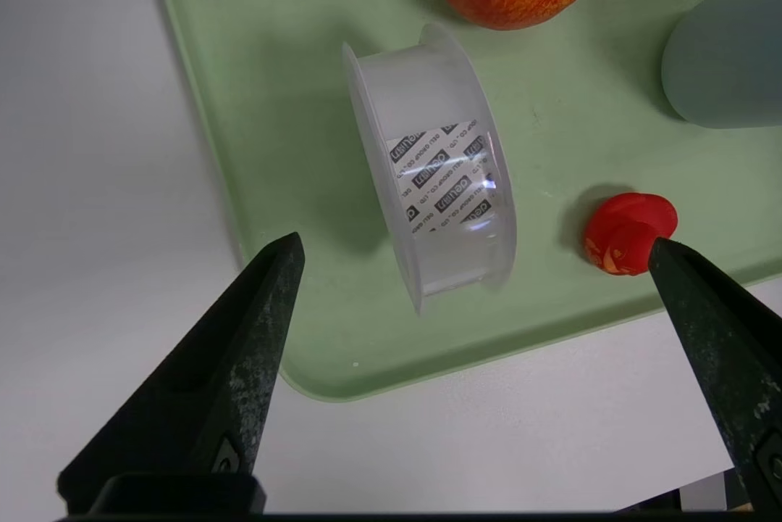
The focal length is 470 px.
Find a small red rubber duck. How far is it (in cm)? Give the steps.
Position in the image: (633, 218)
Edge pixels: (601, 269), (653, 194)
Apparent size = sqrt((653 - 601)^2 + (269 - 194)^2) = 91 px
Real size: about 5.0 cm
Depth = focal length * real size / apparent size = 470 * 5.0 / 91 = 25.8 cm
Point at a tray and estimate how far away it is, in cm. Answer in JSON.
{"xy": [772, 189], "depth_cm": 28.9}
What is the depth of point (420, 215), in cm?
14.5
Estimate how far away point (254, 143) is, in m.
0.22
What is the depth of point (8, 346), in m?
0.22
